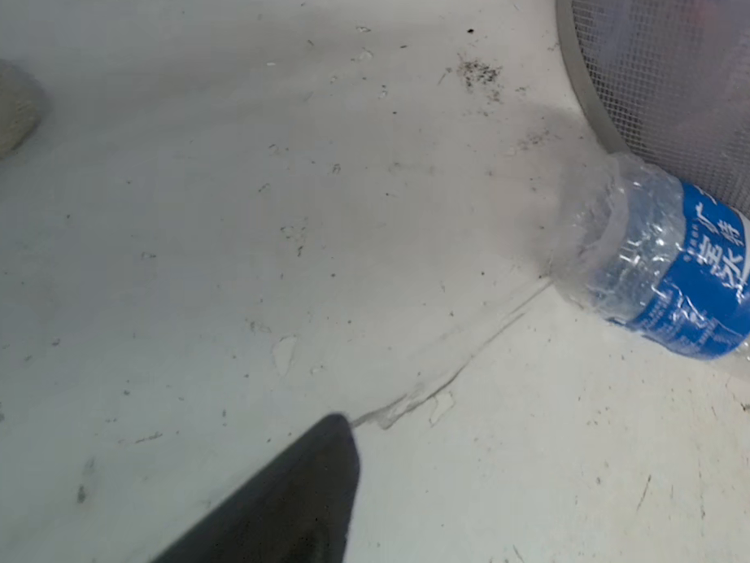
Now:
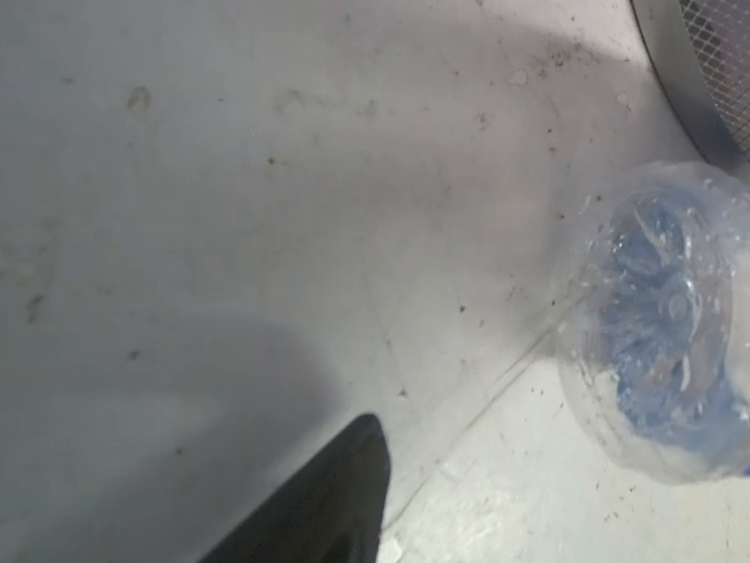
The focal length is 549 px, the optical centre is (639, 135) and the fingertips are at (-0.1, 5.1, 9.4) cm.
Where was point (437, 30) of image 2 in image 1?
[464, 130]
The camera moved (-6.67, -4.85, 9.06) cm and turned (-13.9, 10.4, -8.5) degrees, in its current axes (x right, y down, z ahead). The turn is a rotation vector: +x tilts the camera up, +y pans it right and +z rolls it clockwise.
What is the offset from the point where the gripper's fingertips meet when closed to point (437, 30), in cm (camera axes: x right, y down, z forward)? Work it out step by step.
Same point in image 1: (464, 130)
Lens distortion: small
With the camera's turn undone = (464, 130) rotated by (13.9, -10.4, 8.5) degrees = (350, -50)
Parallax in x = 350 - 437 = -87 px
Pixels from centre = 350 - 639 = -289 px
Depth = (focal length * move right - pixels from centre * move ahead) / parallax = (549 * (-6.67) - (-289) * 9.06) / (-87) = (-3661.83 - (-2618.34)) / (-87) = -1043.49 / (-87) = 12.0 cm
Right of the camera ~ -4.4 cm
Down from the camera ~ -2.1 cm
Offset = (right, down, depth) - fingertips = (-4.4, -2.1, 12.0) - (-0.1, 5.1, 9.4) = (-4.3, -7.2, 2.6) cm
Would closing now pinch that exact spot? no
